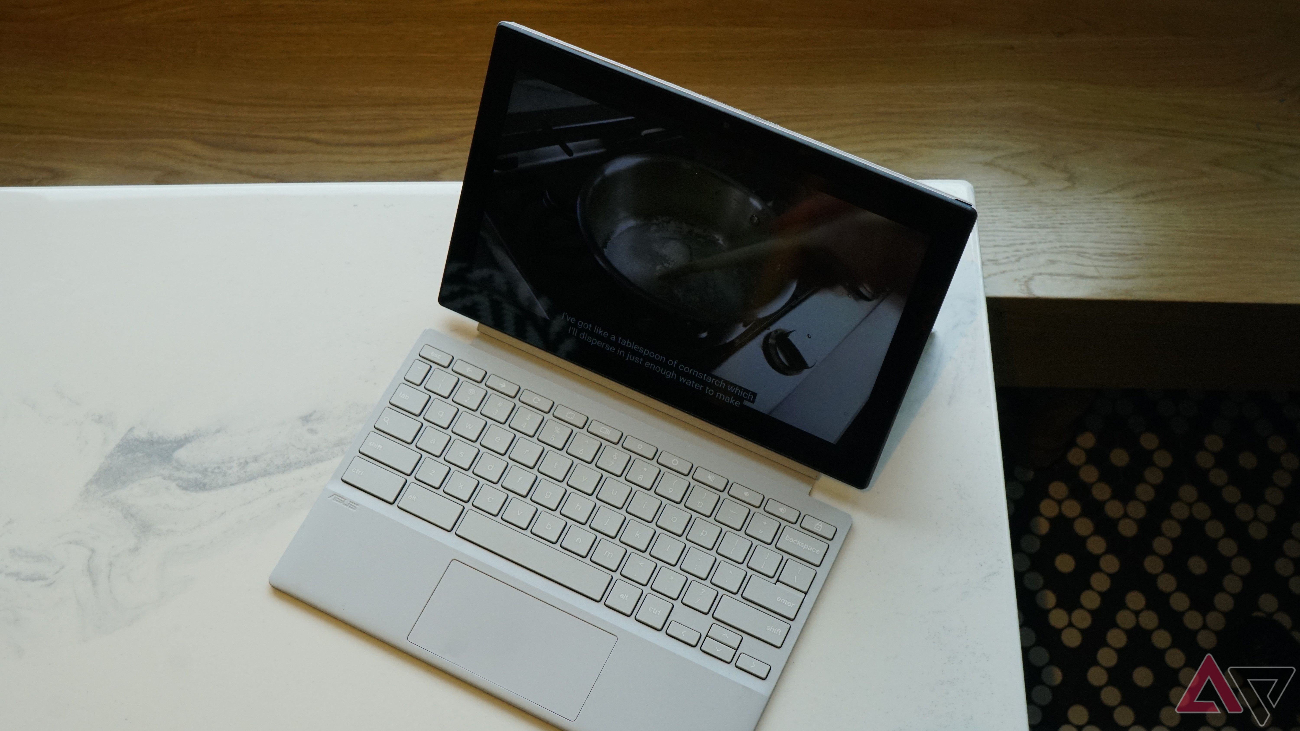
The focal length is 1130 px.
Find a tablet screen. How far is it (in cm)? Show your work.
Location: (679, 263)
Edges: (468, 177), (889, 345)
Span in the image = √((889 − 468)² + (345 − 177)²) = 453 px
Physical span ≈ 24.4 cm
Depth = focal length × physical span ÷ span in the image = 1130 × 24.4 ÷ 453 = 60.9 cm
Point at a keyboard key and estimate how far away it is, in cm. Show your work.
Location: (534, 556)
Edges: (460, 522), (606, 588)
Span in the image = √((606 − 460)² + (588 − 522)²) = 160 px
Physical span ≈ 8.5 cm
Depth = focal length × physical span ÷ span in the image = 1130 × 8.5 ÷ 160 = 60.0 cm
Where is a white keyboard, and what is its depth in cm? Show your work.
Location: (592, 505)
Edges: (381, 415), (802, 598)
Span in the image = √((802 − 381)² + (598 − 415)²) = 459 px
Physical span ≈ 25.1 cm
Depth = focal length × physical span ÷ span in the image = 1130 × 25.1 ÷ 459 = 61.8 cm
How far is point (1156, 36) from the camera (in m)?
0.84
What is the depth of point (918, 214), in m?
0.56
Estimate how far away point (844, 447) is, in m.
0.62
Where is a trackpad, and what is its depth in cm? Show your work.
Location: (514, 639)
Edges: (430, 600), (594, 678)
Span in the image = √((594 − 430)² + (678 − 600)²) = 182 px
Physical span ≈ 9.4 cm
Depth = focal length × physical span ÷ span in the image = 1130 × 9.4 ÷ 182 = 58.4 cm
